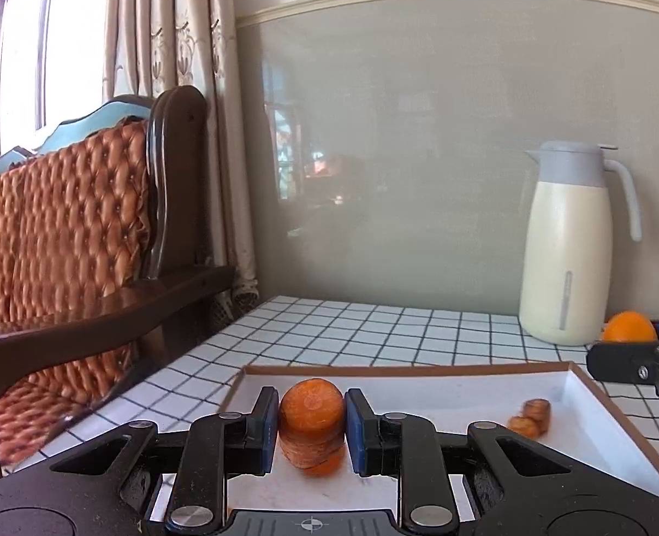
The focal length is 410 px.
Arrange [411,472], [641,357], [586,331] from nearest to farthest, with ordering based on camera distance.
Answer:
1. [411,472]
2. [641,357]
3. [586,331]

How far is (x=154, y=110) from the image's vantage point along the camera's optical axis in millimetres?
629

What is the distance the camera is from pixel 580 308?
1.557 feet

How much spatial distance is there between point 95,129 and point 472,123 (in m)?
0.736

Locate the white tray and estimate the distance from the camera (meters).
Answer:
(591, 409), 0.302 meters

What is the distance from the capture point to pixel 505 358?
0.480 metres

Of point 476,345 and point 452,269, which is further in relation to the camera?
point 452,269

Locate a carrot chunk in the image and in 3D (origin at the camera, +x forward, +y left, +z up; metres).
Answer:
[311, 424], at (0.122, 0.005, -0.049)

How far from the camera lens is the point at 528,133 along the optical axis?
1.923 feet

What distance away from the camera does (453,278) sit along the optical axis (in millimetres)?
681

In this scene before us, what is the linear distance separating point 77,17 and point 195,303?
1176 millimetres

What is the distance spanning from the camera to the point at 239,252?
0.769 m

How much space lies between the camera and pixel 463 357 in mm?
488

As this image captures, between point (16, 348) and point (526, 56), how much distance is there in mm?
813

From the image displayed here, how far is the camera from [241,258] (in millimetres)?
772

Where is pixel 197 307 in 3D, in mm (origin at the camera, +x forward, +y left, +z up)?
(684, 229, -68)

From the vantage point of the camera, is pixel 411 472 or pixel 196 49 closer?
pixel 411 472

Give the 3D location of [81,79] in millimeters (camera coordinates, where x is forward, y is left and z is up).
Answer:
(1048, 789, 631)

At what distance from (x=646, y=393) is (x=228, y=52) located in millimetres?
849
